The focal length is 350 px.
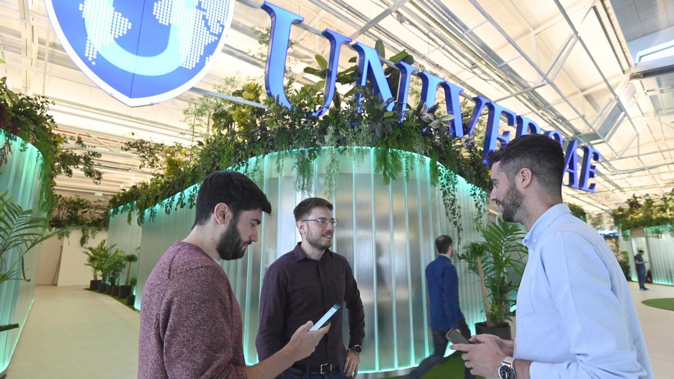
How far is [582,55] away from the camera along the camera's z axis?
8461mm

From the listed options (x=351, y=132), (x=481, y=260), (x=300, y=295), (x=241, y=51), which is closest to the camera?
(x=300, y=295)

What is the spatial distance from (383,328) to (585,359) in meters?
3.32

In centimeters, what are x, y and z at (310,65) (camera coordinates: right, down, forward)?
(-58, -276, 788)

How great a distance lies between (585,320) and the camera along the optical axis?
2.85 feet

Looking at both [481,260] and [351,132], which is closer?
[351,132]

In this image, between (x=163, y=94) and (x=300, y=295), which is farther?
(x=163, y=94)

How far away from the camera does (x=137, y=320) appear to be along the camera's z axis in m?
7.86

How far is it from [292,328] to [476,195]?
459 centimetres

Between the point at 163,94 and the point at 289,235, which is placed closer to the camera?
the point at 163,94

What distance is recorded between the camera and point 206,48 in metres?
3.25

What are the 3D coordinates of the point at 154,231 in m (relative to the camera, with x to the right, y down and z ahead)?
(-4.14, 0.96, 8.05)

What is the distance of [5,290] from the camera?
12.2 ft

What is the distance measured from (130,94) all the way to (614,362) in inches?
128

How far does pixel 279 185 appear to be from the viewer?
14.1 feet

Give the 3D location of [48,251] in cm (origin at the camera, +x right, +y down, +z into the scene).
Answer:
(-1469, 314, 1800)

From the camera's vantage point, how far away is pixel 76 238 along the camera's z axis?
1770 centimetres

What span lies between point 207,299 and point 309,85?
147 inches

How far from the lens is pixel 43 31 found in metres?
6.79

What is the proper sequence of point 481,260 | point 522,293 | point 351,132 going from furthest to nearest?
point 481,260 → point 351,132 → point 522,293

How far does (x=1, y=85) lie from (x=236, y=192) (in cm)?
384

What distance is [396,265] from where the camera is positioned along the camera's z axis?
4.18 metres

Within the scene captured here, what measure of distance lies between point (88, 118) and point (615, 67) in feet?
44.3
